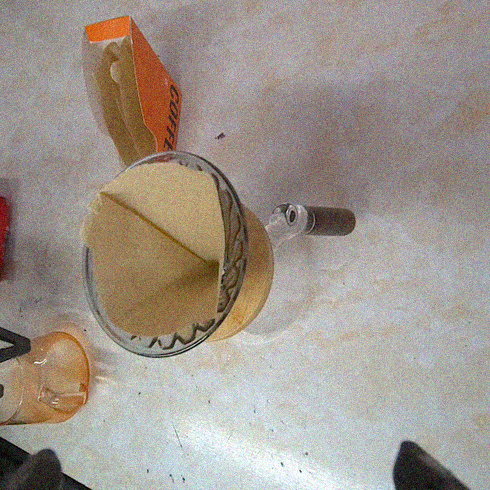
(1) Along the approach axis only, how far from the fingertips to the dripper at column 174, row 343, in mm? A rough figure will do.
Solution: 81
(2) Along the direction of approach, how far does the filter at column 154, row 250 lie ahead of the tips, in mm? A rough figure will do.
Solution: 146
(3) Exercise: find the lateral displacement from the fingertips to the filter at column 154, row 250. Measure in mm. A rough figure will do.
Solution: left: 45
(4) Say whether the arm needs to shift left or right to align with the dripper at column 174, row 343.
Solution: left
